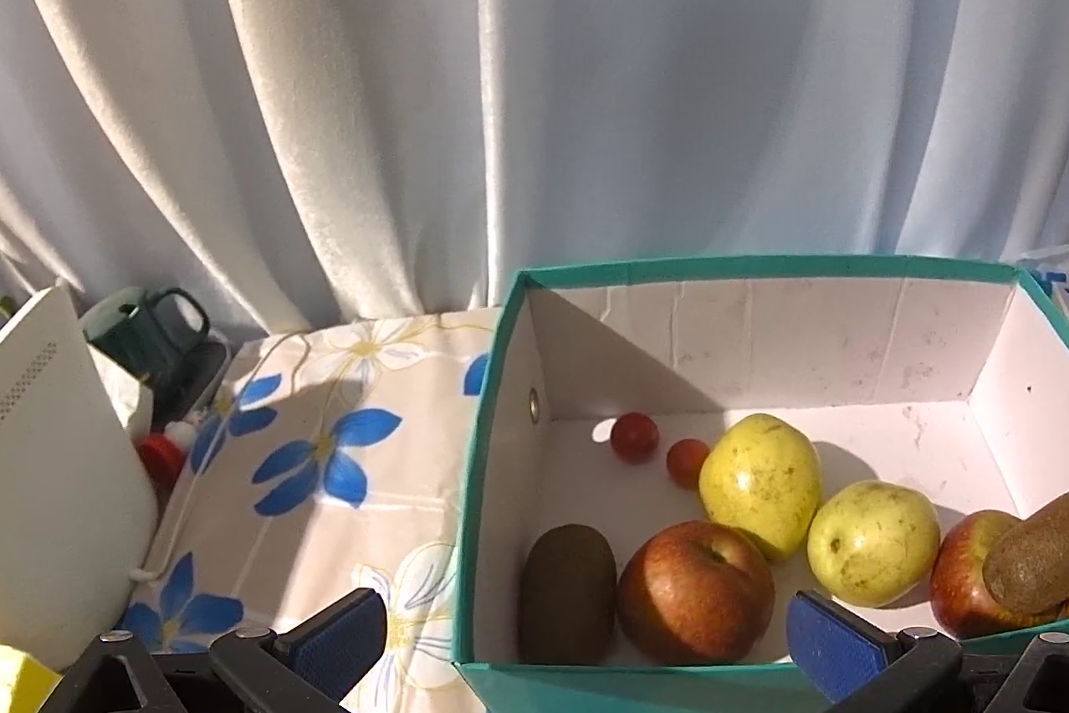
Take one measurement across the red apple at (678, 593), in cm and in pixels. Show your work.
Actual size: about 6.5 cm
Endpoints: (618, 593), (774, 593)
Size in pixels = 774 - 618 = 156 px
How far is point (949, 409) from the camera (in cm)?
35.1
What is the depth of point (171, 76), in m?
0.299
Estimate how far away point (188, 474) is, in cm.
38.0
